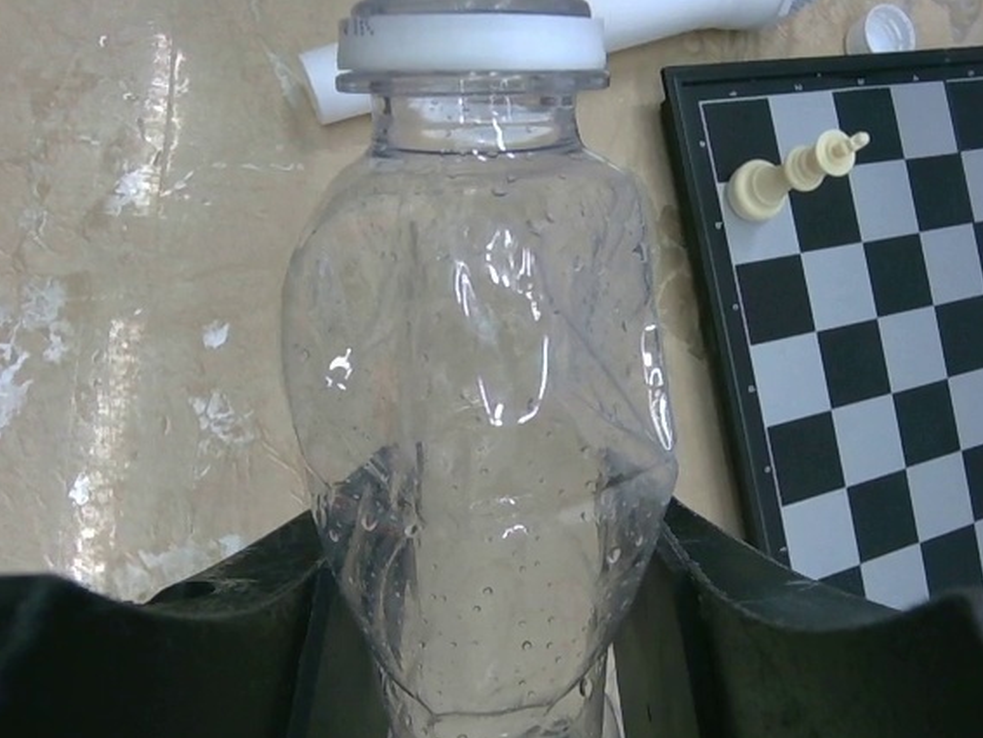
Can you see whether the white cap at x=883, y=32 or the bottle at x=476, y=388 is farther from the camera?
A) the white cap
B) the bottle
A)
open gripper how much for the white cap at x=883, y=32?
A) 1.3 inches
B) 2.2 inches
A)
